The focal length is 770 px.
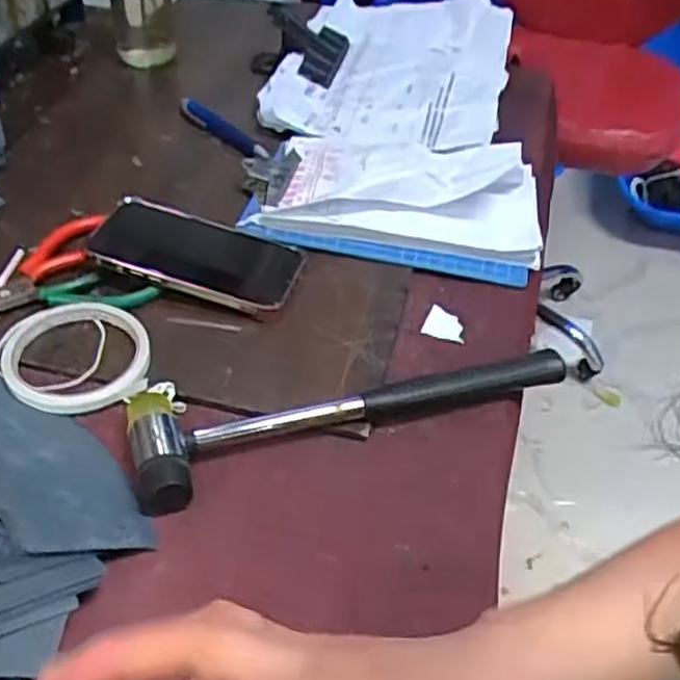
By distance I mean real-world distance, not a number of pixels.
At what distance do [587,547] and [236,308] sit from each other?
0.898 meters

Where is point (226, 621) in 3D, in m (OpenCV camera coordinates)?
(-0.038, 0.094, 0.250)

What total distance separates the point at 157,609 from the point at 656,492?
1.123 meters

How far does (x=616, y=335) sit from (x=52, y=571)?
56.65 inches

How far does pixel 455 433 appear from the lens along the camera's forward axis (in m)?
0.476

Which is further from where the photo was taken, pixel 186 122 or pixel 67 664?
pixel 186 122

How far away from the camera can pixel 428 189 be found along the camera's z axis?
0.603 m

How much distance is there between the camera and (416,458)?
0.459m

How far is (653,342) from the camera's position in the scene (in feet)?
5.229

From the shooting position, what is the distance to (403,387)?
0.469 meters

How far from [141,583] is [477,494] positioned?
197 mm

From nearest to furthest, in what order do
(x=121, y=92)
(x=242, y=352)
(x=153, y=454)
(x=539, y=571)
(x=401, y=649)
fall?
(x=401, y=649) < (x=153, y=454) < (x=242, y=352) < (x=121, y=92) < (x=539, y=571)

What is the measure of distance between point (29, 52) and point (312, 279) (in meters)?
0.414

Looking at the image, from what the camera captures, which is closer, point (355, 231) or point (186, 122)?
point (355, 231)

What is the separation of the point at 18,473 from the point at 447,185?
380 millimetres

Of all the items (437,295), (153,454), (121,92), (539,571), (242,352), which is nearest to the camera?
(153,454)

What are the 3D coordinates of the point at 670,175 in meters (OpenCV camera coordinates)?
(0.768, -0.383, 1.856)

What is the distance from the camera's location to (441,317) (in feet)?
1.770

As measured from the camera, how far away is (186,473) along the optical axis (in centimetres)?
40.9

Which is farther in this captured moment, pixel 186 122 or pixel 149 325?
pixel 186 122

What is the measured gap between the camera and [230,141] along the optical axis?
75.1cm

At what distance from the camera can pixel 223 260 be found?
0.605m

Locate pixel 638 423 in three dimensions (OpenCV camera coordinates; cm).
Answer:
(55.1, 15.6, 144.5)
